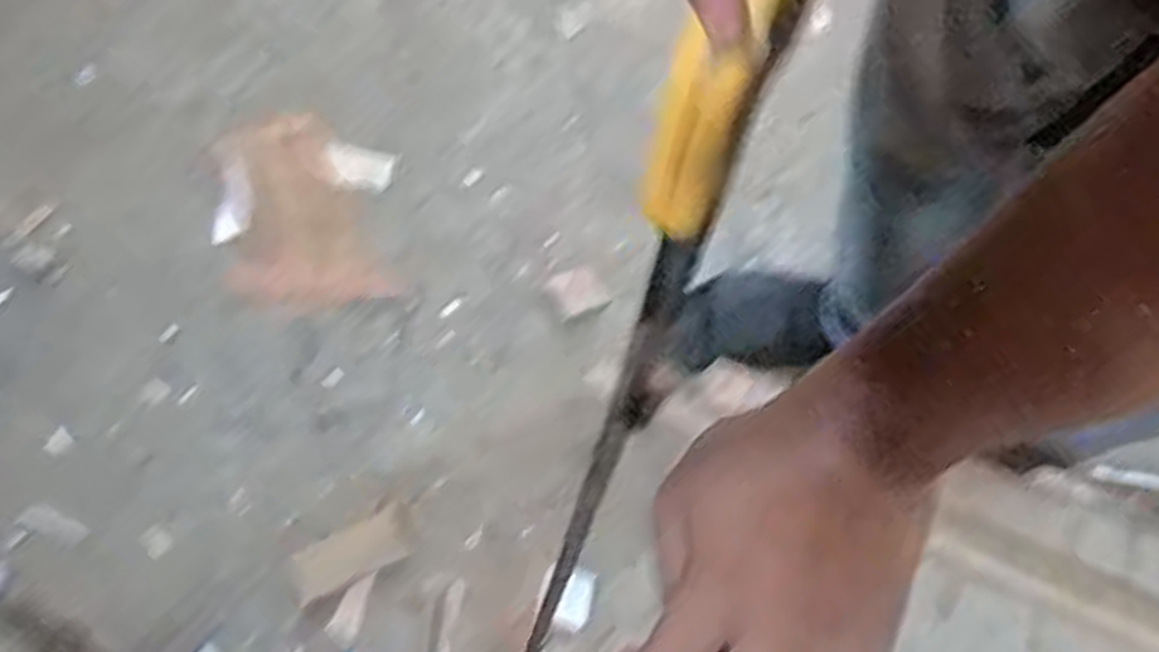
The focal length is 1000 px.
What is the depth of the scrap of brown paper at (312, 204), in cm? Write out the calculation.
Edges: (246, 125), (334, 308)
Actual span ≈ 24.4 cm
Span in pixels = √((334 − 246)² + (308 − 125)²) = 203 px
Depth = focal length × actual span / span in pixels = 1000 × 24.4 / 203 = 120.2 cm
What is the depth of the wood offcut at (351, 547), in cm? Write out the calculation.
Edges: (292, 585), (411, 522)
Actual span ≈ 14.3 cm
Span in pixels = √((411 − 292)² + (585 − 522)²) = 135 px
Depth = focal length × actual span / span in pixels = 1000 × 14.3 / 135 = 105.9 cm
